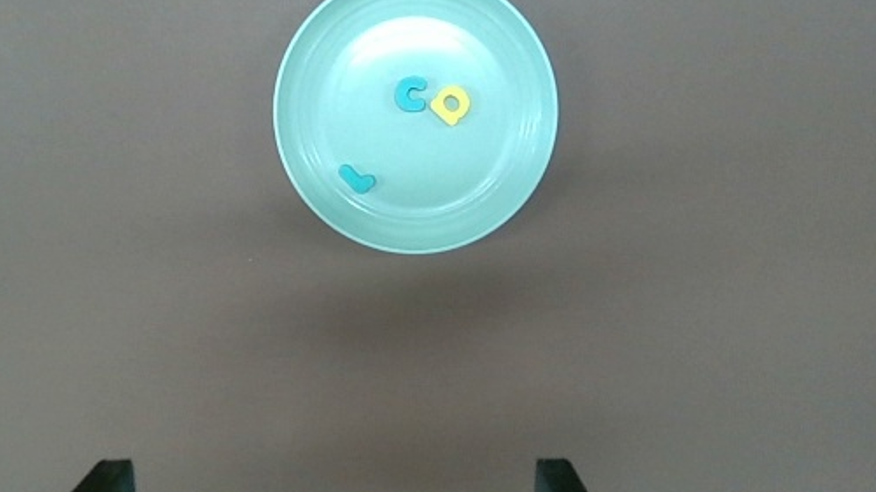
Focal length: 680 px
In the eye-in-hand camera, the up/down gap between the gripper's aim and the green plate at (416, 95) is 0.121 m up.
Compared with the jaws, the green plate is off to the right.
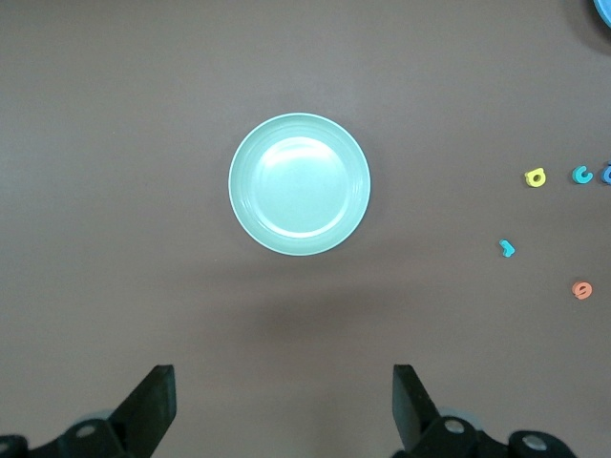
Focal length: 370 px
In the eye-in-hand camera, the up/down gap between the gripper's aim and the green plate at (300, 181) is 0.103 m up.
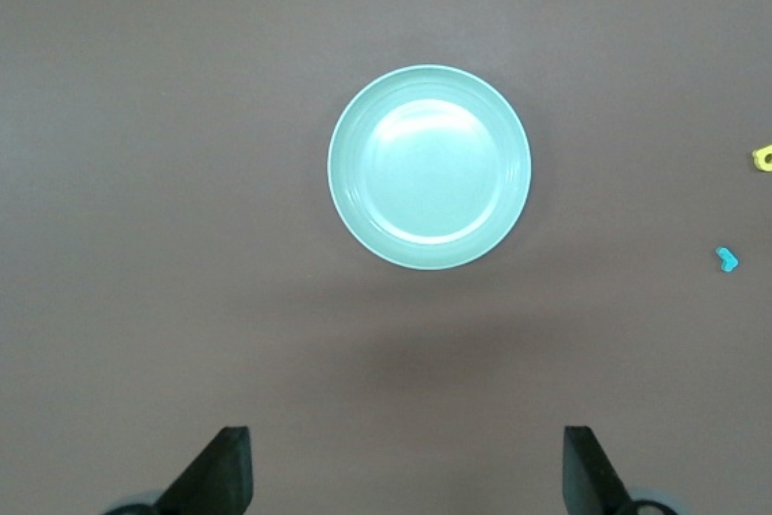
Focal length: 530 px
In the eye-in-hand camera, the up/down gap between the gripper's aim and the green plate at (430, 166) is 0.101 m up.
